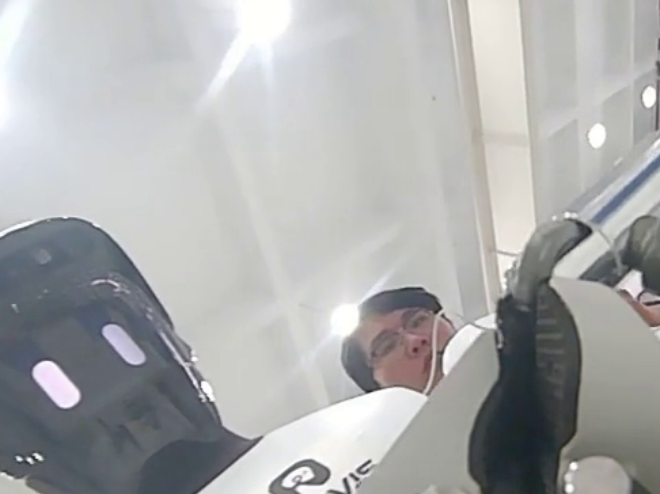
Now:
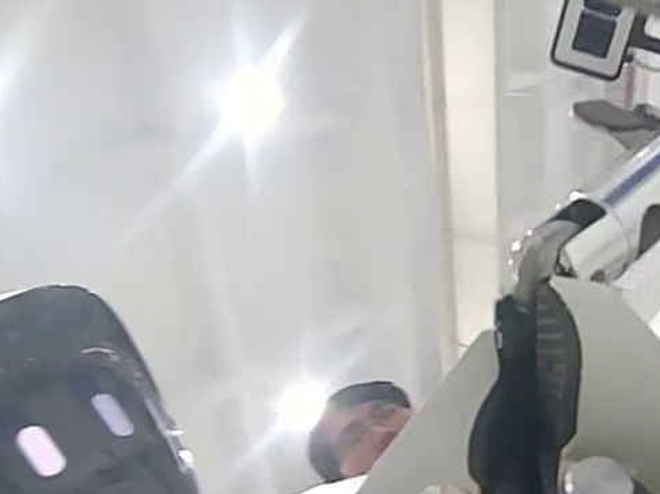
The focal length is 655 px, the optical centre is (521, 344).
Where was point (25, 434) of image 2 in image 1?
[40, 369]
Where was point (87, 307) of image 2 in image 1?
[90, 239]
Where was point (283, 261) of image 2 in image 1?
[313, 178]
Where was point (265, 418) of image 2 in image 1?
[314, 333]
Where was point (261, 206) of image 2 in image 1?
[286, 123]
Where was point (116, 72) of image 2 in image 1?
out of view
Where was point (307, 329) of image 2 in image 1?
[344, 245]
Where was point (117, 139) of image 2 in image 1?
[136, 63]
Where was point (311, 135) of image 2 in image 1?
[330, 43]
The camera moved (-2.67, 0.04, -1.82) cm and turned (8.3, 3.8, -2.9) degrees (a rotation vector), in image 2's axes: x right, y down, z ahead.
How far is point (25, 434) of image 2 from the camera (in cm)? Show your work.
Same point in image 1: (40, 369)
Lens distortion: too large to triangulate
Estimated depth ≈ 43.4 cm
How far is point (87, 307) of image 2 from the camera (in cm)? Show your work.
Same point in image 1: (90, 239)
Lens distortion: too large to triangulate
Estimated depth ≈ 49.1 cm
